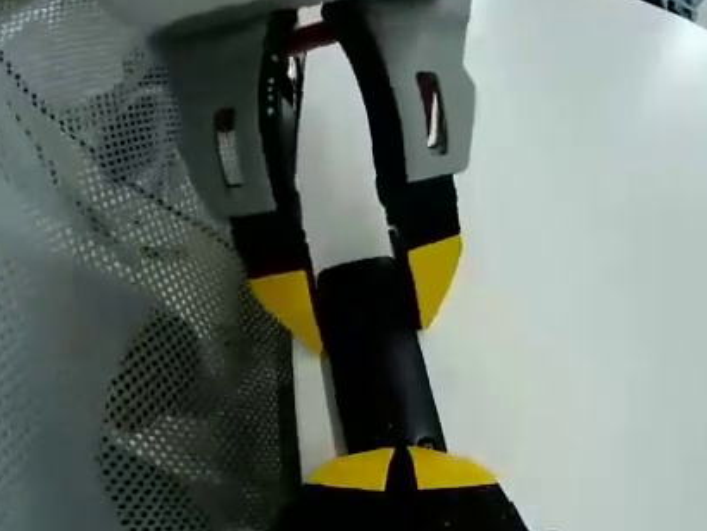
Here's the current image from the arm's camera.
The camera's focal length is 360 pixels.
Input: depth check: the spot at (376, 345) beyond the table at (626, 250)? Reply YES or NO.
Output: NO
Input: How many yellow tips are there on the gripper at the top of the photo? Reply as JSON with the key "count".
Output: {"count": 2}
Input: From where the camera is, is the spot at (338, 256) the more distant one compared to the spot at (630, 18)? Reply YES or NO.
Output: NO
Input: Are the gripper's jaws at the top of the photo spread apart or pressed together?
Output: They are spread apart, with a black object between their tips.
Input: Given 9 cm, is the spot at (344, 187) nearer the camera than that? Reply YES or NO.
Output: NO
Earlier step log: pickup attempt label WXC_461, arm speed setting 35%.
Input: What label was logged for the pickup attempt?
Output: The pickup attempt was labelled WXC_461.
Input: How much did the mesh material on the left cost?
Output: Can't tell from the photo.
